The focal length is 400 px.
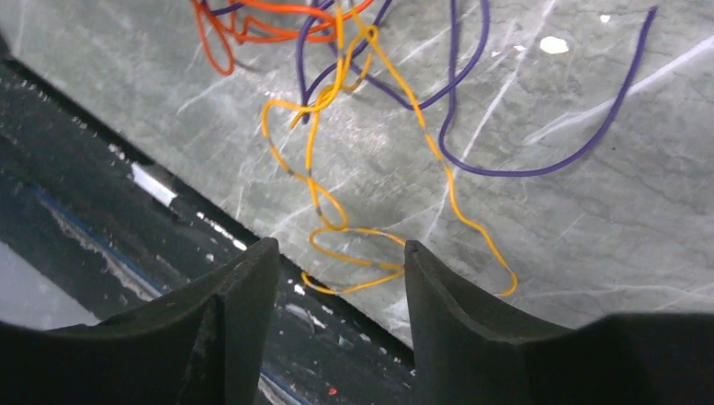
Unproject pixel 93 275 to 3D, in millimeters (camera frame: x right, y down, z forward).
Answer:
(-161, 44, 241)

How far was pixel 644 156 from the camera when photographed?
0.130m

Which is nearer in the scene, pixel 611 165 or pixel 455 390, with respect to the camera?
pixel 455 390

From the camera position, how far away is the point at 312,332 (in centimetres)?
20.1

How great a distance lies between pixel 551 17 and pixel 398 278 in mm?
114

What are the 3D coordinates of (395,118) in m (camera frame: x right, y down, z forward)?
(0.015, -0.033, 0.154)

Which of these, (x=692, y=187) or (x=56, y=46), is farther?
(x=56, y=46)

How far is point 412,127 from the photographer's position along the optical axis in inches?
6.02

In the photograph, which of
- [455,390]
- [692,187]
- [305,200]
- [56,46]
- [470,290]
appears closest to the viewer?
[455,390]

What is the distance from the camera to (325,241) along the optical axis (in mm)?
183

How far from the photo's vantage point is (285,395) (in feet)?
0.716

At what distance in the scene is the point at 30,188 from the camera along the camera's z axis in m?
0.237

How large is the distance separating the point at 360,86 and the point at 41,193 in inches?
8.28

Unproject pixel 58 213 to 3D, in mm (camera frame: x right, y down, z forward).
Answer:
(-178, 6, 234)

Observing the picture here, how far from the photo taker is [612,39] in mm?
123

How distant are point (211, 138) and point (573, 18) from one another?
0.501ft

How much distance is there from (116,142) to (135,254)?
0.064 meters

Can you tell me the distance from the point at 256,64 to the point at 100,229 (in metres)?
0.144

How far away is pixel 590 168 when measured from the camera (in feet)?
0.448

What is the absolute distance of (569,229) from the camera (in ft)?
0.476

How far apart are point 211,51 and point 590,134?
15.3cm

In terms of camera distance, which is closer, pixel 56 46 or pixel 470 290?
pixel 470 290

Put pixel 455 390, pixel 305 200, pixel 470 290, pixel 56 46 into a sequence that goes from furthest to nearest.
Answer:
pixel 56 46 → pixel 305 200 → pixel 470 290 → pixel 455 390
